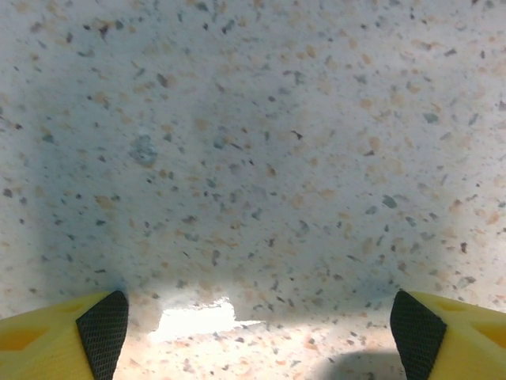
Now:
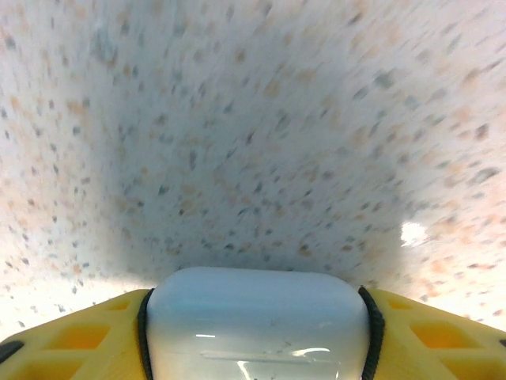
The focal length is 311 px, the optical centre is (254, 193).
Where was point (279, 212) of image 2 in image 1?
[291, 308]
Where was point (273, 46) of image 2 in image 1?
[302, 166]
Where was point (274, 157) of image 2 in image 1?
[292, 260]
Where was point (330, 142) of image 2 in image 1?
[343, 249]
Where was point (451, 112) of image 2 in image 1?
[441, 231]
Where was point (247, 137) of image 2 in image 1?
[270, 240]
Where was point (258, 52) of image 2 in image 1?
[287, 170]
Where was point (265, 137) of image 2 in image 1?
[286, 241]
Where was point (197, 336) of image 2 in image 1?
out of view
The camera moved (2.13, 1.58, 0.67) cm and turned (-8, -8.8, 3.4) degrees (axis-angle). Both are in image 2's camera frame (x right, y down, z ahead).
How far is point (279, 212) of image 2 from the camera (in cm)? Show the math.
Same point in image 1: (291, 308)
Lens distortion: small
Without the rotation = (291, 308) rotated by (8, 8.8, -3.4) degrees = (344, 260)
Parallax in x = 344 − 279 = 65 px
Pixels from centre = 344 − 254 = 90 px
Depth = (focal length × move right − pixels from centre × move ahead) ÷ parallax = (311 × 2.13 − 90 × 0.67) ÷ 65 = (662.43 − 60.3) ÷ 65 = 602.13 ÷ 65 = 9.3 cm
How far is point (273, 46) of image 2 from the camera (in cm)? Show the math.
Same point in image 1: (302, 166)
Lens distortion: small
Without the rotation = (302, 166) rotated by (8, 8.8, -3.4) degrees = (351, 115)
Parallax in x = 351 − 273 = 78 px
Pixels from centre = 351 − 254 = 97 px
Depth = (focal length × move right − pixels from centre × move ahead) ÷ parallax = (311 × 2.13 − 97 × 0.67) ÷ 78 = (662.43 − 64.99) ÷ 78 = 597.44 ÷ 78 = 7.7 cm
